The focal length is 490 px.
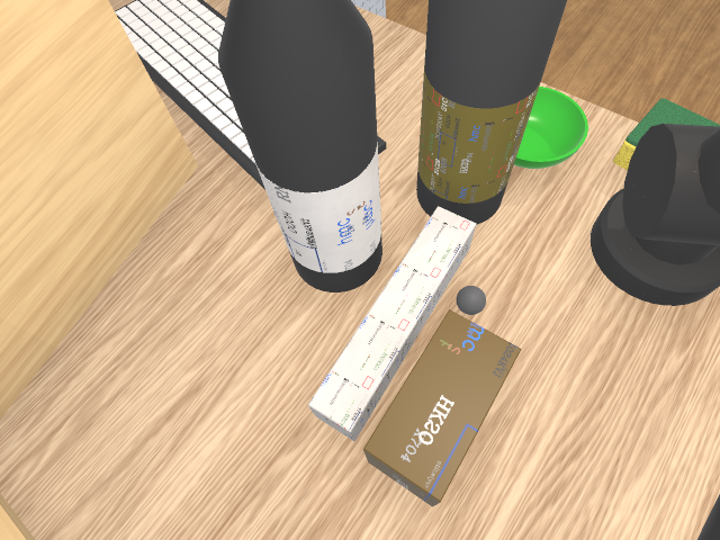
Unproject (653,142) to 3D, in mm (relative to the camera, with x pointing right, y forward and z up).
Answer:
(225, 375, 98)

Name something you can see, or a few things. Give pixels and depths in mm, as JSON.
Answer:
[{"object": "box", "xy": [441, 407], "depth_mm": 330}, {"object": "ball", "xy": [470, 299], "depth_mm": 420}]

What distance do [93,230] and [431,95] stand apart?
31.6cm

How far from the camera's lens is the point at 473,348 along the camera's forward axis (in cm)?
34.8

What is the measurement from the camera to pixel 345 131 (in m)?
0.28

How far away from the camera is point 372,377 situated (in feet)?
1.22

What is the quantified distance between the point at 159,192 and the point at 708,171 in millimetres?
470

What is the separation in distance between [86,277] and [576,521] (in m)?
0.46

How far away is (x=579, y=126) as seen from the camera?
502mm

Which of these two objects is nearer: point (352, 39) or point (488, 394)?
point (352, 39)

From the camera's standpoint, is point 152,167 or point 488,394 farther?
point 152,167

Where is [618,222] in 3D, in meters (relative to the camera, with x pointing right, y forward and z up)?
(0.231, 0.436, 0.043)

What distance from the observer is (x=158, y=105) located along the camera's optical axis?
1.489ft

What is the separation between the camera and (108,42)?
0.38m

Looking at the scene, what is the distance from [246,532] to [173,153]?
0.36 metres

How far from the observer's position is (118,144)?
16.87 inches

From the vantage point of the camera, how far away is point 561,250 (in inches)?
18.32

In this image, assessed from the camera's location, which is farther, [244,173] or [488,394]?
[244,173]
